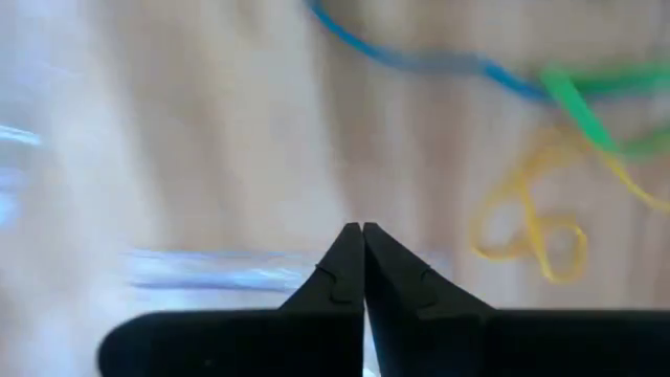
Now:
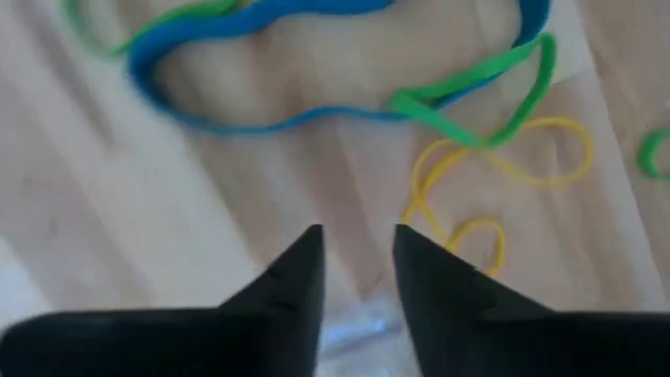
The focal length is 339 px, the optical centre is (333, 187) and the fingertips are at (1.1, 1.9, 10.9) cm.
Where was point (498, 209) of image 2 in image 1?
[591, 217]
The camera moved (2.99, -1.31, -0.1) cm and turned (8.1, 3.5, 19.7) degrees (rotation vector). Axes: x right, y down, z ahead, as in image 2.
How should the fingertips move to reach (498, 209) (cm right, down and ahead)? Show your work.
Same point in image 1: (591, 217)
Lens distortion: small
Without the rotation = (591, 217) rotated by (-8.1, -3.5, -19.7) degrees = (564, 180)
Shift in x = 564 − 498 = 66 px
Pixels from centre = 564 − 333 = 231 px
Depth = (focal length × move right − pixels from centre × move ahead) ÷ shift = (339 × 2.99 − 231 × (-0.1)) ÷ 66 = (1013.61 − (-23.1)) ÷ 66 = 1036.71 ÷ 66 = 15.7 cm
Right of the camera = (x − centre x) × depth ÷ focal length = (498 − 333) × 15.7 ÷ 339 = 7.6 cm
Down from the camera = (y − centre y) × depth ÷ focal length = (209 − 187) × 15.7 ÷ 339 = 1.0 cm
Offset = (right, down, depth) − fingertips = (7.6, 1.0, 15.7) − (1.1, 1.9, 10.9) = (6.5, -0.9, 4.8) cm
Between the fingers? no
